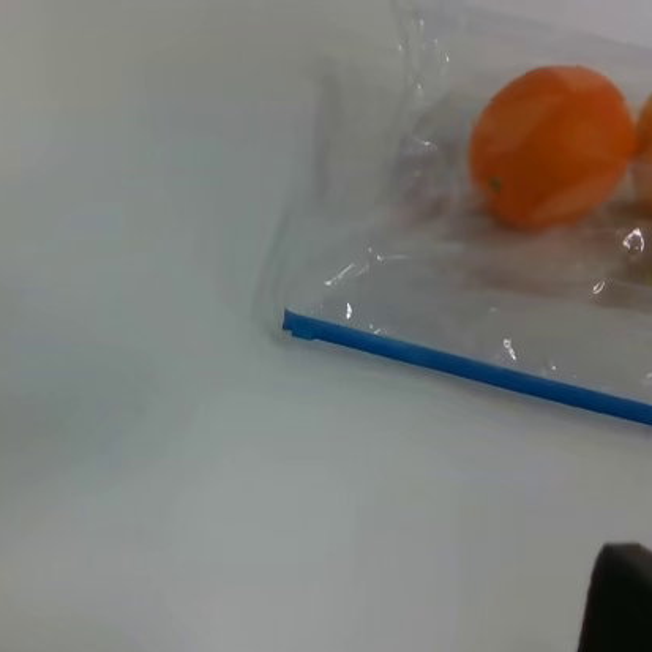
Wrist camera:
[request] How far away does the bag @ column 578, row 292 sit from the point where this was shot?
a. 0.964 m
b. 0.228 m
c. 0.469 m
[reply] c.
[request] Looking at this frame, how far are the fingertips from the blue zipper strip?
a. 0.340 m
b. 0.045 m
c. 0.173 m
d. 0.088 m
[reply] a.
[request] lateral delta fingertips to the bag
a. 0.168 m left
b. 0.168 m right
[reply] b.
